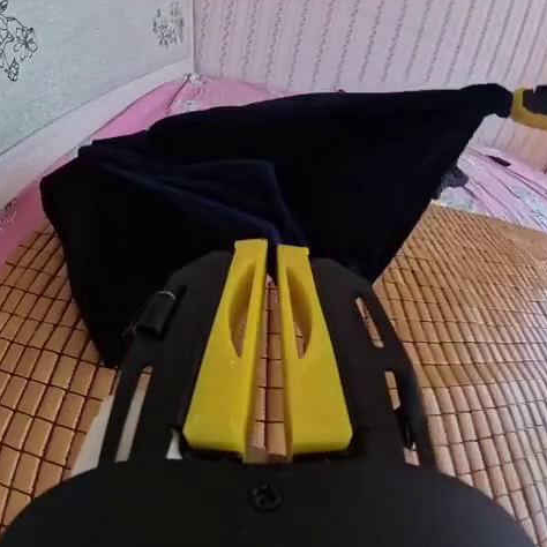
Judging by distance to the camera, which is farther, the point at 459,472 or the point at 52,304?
the point at 52,304

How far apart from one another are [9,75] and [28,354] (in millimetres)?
477

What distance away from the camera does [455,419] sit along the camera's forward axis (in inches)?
14.34

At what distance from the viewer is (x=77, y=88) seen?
0.623 metres

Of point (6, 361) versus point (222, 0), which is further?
point (222, 0)

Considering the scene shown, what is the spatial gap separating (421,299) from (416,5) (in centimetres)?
169.3

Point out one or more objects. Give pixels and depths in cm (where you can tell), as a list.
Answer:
- bamboo mat (504, 357): 45.8 cm
- dark teal short sleeve shirt (262, 182)

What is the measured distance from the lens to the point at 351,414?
0.068m

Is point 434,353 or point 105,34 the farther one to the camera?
point 105,34

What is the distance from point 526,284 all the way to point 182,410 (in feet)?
2.743

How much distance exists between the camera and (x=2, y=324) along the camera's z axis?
1.152 ft

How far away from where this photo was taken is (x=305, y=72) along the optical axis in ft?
5.103

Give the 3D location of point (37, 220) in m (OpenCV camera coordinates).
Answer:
(-0.442, -0.088, 0.508)

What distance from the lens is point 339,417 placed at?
0.221ft

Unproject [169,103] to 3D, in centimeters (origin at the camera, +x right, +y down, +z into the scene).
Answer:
(-40.5, -64.2, 109.5)

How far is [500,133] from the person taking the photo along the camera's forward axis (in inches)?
67.71

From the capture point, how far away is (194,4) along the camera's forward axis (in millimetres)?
1270

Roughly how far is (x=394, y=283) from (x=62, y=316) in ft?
1.717
